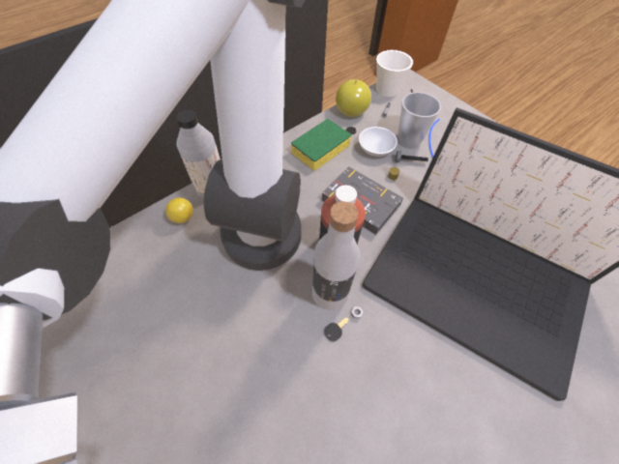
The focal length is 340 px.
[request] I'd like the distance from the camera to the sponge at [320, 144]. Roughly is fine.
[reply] From the viewpoint of this photo, the sponge at [320, 144] is 70 centimetres away.
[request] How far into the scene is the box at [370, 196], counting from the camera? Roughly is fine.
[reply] In this image, the depth of the box at [370, 196] is roughly 64 centimetres.
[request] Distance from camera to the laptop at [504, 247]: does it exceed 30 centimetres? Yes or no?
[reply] yes
